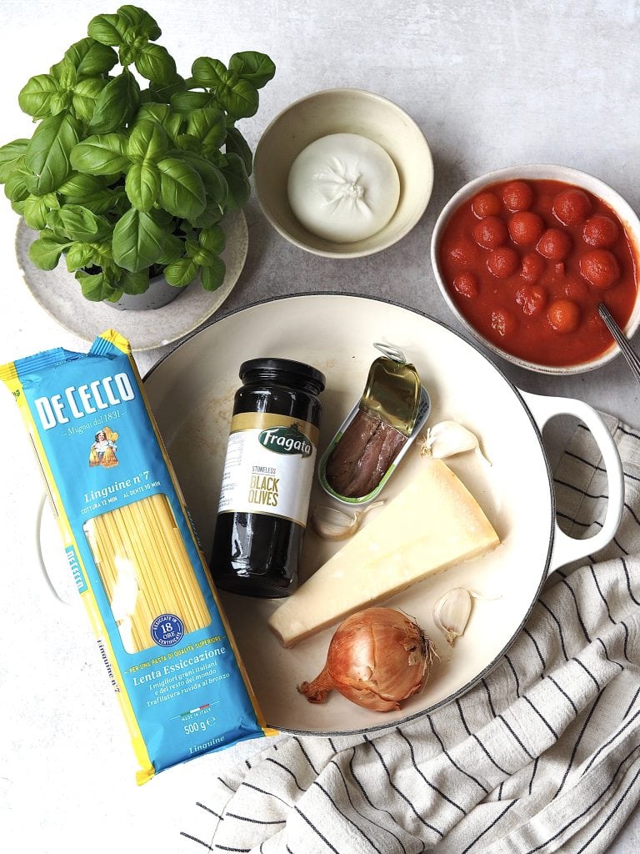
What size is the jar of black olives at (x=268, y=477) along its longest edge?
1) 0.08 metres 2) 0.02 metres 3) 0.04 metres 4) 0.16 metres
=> 4) 0.16 metres
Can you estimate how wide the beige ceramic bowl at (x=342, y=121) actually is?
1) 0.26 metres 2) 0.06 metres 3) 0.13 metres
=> 3) 0.13 metres
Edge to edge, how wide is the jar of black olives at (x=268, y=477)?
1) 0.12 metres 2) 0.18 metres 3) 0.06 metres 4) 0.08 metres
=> 3) 0.06 metres
